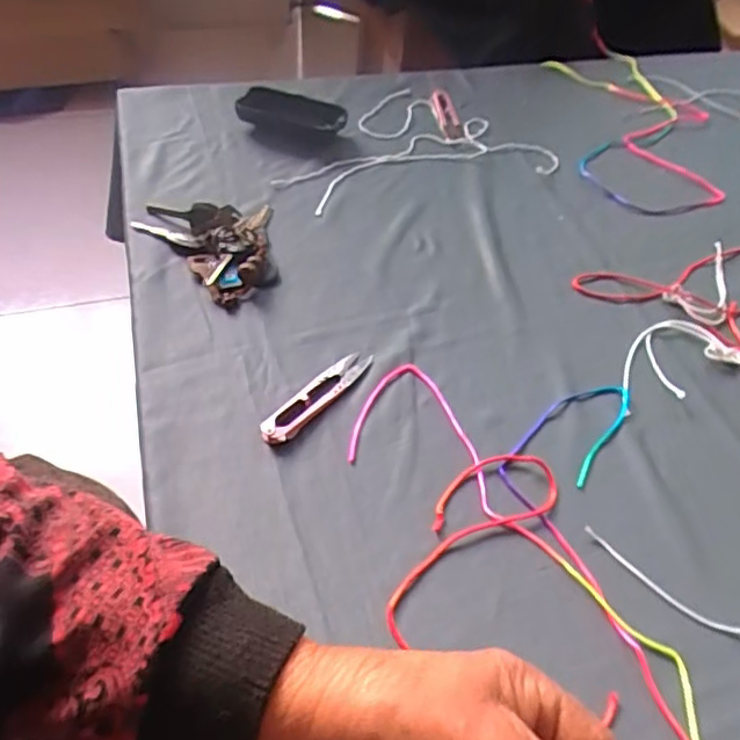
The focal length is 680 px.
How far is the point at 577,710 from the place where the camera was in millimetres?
249

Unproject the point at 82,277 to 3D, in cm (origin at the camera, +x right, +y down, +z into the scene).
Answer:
(-57.2, -18.4, 135.3)

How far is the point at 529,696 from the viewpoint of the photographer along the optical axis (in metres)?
0.247

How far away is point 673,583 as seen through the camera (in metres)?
0.409

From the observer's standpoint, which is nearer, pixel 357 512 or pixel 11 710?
pixel 11 710

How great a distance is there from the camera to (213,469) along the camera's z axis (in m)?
0.446

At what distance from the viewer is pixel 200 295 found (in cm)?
54.6

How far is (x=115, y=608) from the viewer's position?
24.8cm

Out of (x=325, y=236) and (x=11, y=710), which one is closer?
(x=11, y=710)

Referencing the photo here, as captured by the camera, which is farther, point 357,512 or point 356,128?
point 356,128

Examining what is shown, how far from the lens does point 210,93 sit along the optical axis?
78.9 centimetres

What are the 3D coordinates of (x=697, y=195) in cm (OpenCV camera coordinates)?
(33.9, -18.1, 70.3)

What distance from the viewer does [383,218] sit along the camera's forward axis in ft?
2.080

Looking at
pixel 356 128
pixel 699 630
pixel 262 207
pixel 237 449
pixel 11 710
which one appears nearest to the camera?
pixel 11 710

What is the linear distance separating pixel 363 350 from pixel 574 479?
0.179m

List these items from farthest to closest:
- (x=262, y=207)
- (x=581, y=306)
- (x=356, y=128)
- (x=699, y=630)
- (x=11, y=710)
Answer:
(x=356, y=128) → (x=262, y=207) → (x=581, y=306) → (x=699, y=630) → (x=11, y=710)

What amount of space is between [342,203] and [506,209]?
0.516ft

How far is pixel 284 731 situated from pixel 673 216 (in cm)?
61.6

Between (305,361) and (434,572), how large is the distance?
187 mm

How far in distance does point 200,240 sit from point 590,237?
36.0 cm

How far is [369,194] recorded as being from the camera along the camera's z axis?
2.183 feet

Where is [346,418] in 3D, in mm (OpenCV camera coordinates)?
(-17, 34, 473)

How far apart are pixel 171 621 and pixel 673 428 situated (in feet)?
1.249
